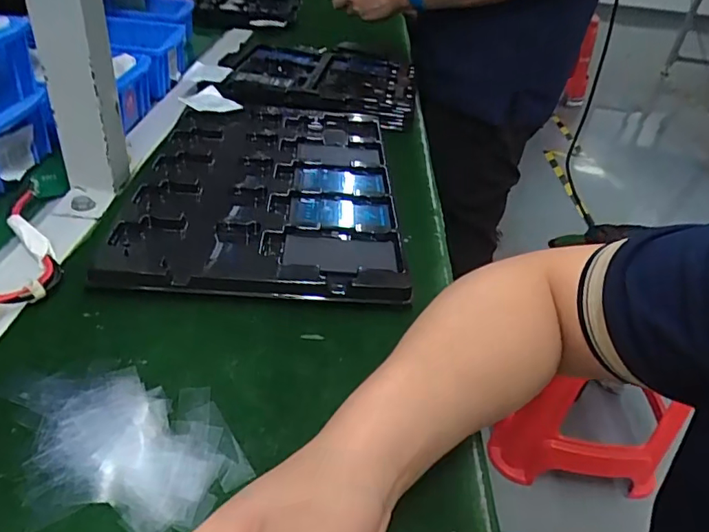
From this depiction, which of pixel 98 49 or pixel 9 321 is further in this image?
pixel 98 49

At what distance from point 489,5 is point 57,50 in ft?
1.760

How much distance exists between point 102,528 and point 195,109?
0.453 meters

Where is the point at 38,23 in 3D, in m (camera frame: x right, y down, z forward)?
(-0.226, -0.174, 0.373)

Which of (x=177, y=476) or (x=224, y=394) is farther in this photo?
(x=224, y=394)

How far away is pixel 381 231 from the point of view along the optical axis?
432 millimetres

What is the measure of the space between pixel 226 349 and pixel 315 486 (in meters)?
0.177

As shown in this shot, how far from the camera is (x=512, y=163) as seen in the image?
2.698ft

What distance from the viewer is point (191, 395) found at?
1.002ft

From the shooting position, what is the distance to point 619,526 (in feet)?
3.460

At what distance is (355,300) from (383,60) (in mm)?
528

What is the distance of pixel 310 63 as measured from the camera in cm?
75.3

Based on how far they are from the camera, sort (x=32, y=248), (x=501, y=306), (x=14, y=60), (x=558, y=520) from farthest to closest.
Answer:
(x=558, y=520), (x=14, y=60), (x=32, y=248), (x=501, y=306)

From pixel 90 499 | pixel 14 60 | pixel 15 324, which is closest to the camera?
pixel 90 499

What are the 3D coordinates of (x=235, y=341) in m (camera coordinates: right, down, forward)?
(-0.078, 0.050, 0.342)

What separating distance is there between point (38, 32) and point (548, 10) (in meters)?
0.593

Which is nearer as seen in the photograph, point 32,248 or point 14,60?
point 32,248

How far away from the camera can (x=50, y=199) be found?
17.62 inches

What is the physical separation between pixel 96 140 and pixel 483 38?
521mm

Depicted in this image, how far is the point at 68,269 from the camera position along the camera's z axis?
37.1 cm

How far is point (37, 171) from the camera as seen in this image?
48.0 cm

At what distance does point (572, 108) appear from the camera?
247.8cm

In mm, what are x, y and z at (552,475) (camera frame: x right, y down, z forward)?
(421, 446, 1108)
